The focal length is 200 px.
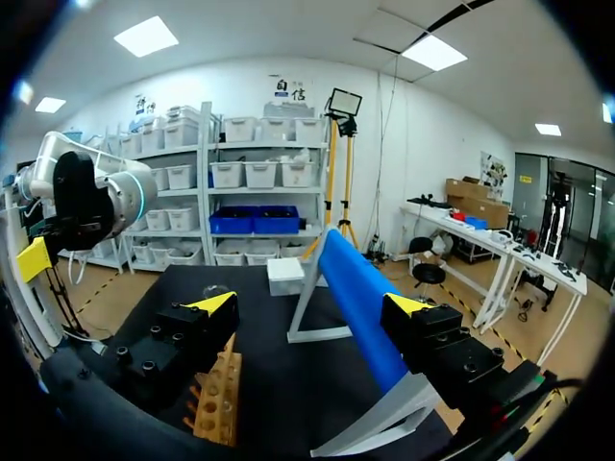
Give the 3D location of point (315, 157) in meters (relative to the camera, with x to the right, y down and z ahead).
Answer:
(0.044, -0.750, 2.176)

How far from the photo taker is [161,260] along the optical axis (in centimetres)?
175.1

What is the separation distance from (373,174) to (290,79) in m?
1.60

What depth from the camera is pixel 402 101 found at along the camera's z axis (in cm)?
229.2

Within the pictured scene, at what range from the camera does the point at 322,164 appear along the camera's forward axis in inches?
84.25

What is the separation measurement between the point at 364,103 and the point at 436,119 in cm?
131.3

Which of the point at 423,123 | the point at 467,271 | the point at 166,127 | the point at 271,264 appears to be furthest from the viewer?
the point at 423,123

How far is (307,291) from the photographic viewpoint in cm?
37.0

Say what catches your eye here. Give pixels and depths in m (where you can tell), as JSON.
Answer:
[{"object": "tip box", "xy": [286, 274], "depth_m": 0.583}, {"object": "blue bar", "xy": [360, 307], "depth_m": 0.187}, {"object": "wooden rack", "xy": [219, 398]}]

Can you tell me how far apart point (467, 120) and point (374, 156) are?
2.31m

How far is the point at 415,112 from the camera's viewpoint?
2.37 metres

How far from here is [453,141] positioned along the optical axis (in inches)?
101.87

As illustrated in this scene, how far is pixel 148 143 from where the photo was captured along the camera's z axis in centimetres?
143.5

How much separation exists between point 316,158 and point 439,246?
195.1cm

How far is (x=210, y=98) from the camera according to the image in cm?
187.4

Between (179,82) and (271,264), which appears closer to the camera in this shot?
(271,264)

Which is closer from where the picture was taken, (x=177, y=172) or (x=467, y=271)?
(x=177, y=172)

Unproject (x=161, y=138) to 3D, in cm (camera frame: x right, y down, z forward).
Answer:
(-151.9, -86.8, 150.6)
